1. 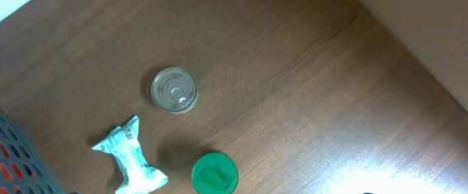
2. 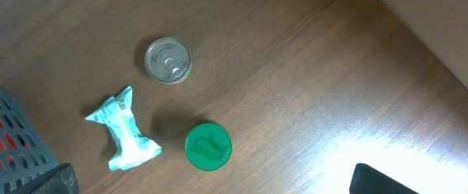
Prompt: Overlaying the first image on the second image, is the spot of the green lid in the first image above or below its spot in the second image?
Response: Below

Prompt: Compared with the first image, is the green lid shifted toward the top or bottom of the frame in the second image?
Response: Top

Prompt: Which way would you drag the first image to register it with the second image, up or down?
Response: Up

